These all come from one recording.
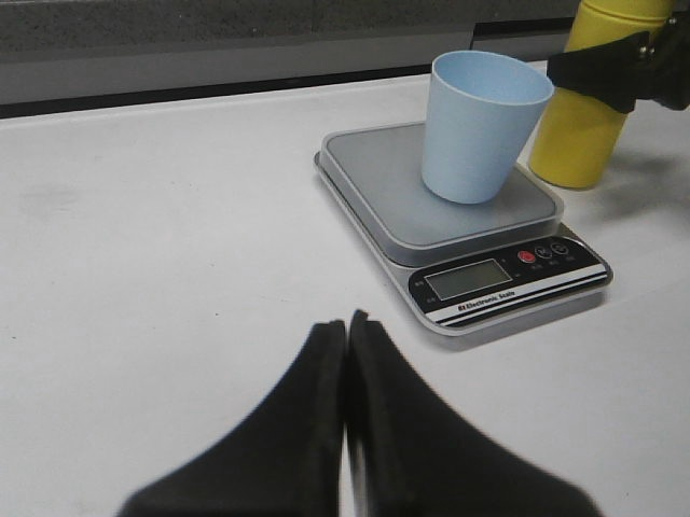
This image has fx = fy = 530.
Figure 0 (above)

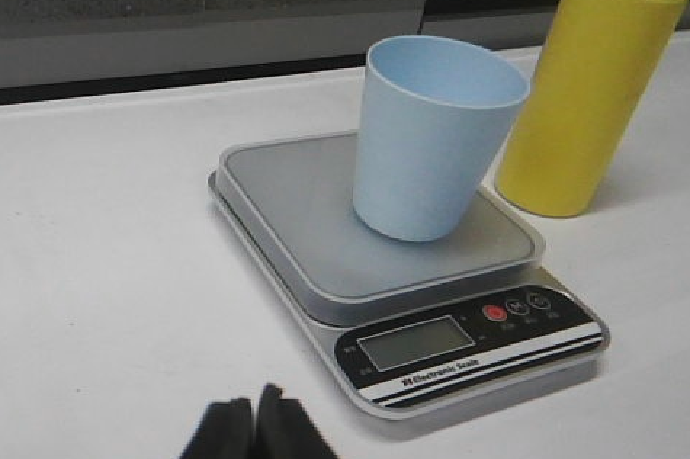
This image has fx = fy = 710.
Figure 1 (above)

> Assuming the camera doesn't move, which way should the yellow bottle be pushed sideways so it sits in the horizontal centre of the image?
Left.
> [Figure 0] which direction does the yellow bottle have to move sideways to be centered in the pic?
Left.
